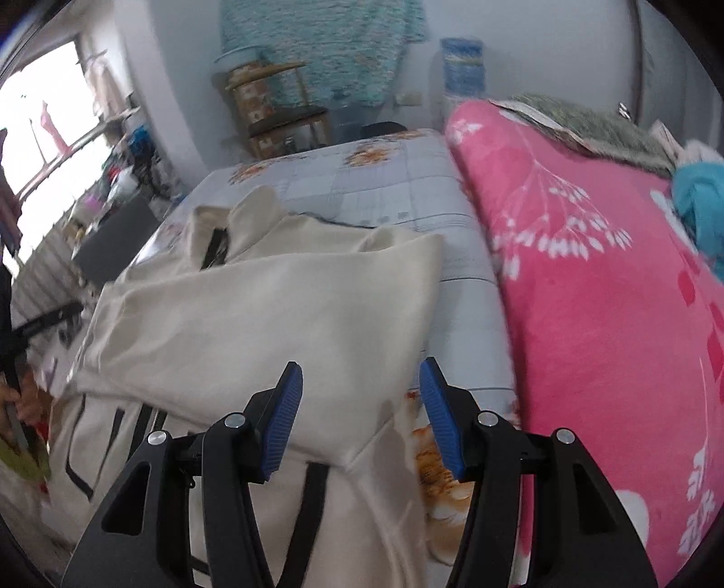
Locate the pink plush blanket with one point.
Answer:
(610, 317)

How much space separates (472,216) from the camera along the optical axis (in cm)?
28.3

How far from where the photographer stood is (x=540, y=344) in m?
0.171

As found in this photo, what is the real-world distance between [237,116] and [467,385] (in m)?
2.114

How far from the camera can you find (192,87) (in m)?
1.077

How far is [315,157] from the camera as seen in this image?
0.505m

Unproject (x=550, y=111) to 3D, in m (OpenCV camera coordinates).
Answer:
(0.367, -0.361, 0.348)

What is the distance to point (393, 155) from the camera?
42.8cm

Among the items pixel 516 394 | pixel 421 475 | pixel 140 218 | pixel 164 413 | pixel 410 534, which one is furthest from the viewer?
pixel 140 218

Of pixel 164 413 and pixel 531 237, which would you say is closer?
pixel 164 413

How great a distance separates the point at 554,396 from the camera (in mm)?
142

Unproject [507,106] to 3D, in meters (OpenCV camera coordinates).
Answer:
(0.333, -0.432, 0.447)

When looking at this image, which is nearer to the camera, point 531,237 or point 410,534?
point 410,534

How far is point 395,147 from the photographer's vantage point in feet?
1.483

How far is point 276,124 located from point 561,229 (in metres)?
1.309

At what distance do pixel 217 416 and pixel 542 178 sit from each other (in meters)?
0.418

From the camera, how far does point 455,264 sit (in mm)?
236

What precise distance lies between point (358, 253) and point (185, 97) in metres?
1.714
